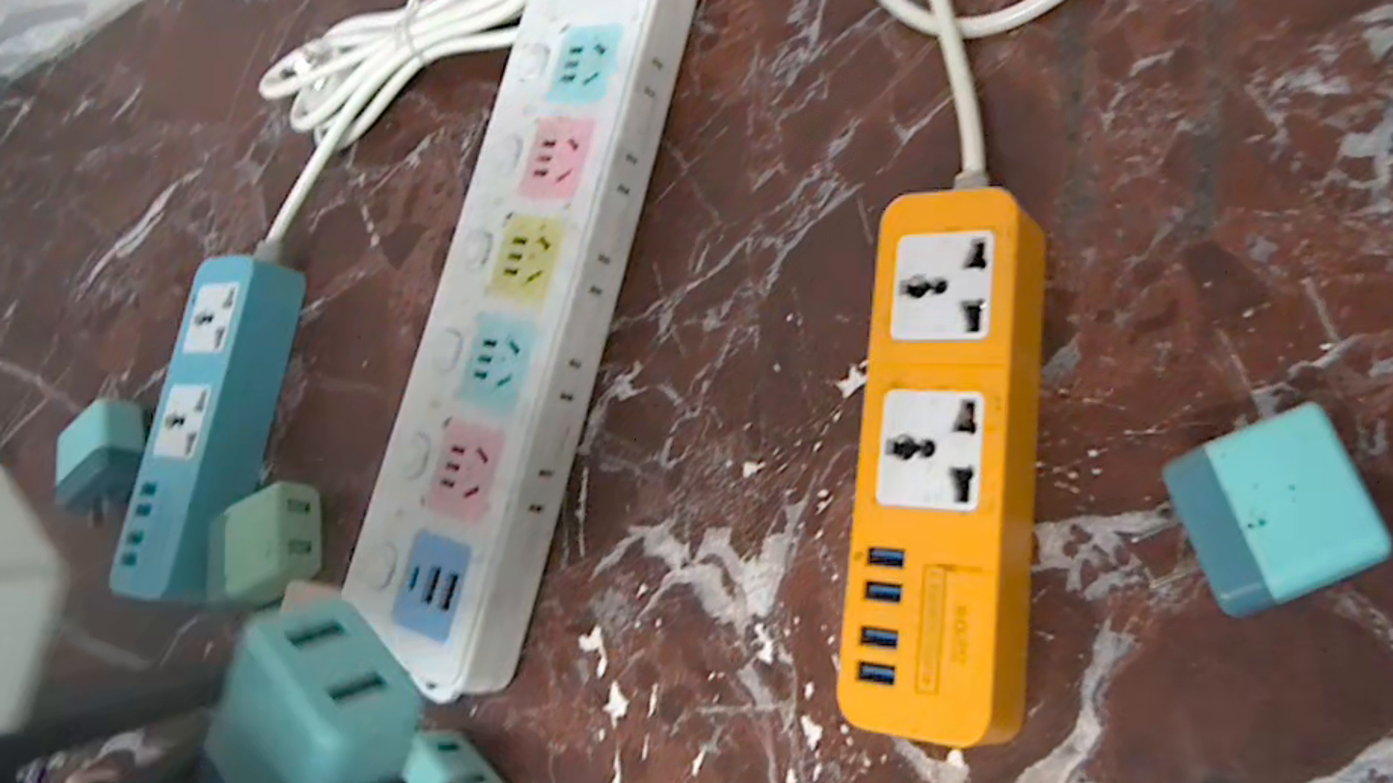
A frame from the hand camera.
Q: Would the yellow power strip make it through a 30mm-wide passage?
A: No.
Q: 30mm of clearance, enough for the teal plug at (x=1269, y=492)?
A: No.
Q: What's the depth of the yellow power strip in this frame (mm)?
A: 303mm.
